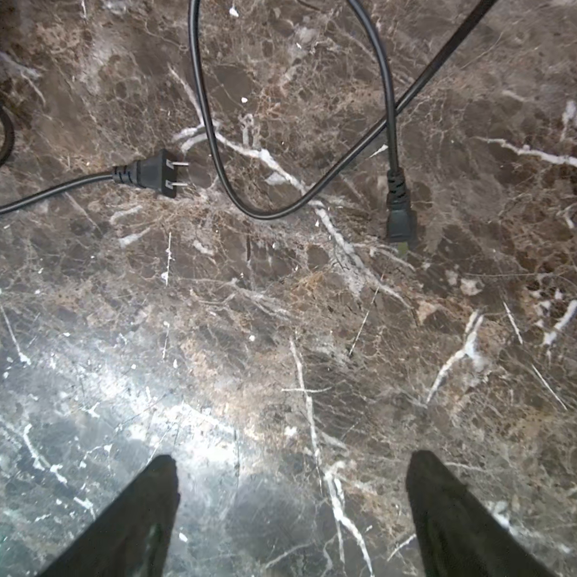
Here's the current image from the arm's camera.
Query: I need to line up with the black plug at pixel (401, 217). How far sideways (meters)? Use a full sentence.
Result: The lateral offset of the black plug at pixel (401, 217) from the gripper fingertips is 0.073m to the right.
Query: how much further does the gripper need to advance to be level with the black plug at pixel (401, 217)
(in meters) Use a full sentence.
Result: The approach depth from the fingertips to the black plug at pixel (401, 217) is about 0.156m.
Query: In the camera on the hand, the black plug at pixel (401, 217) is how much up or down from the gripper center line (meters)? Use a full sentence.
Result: The up/down move of the end effector in its own frame that lines it up with the black plug at pixel (401, 217) is 0.029m up.
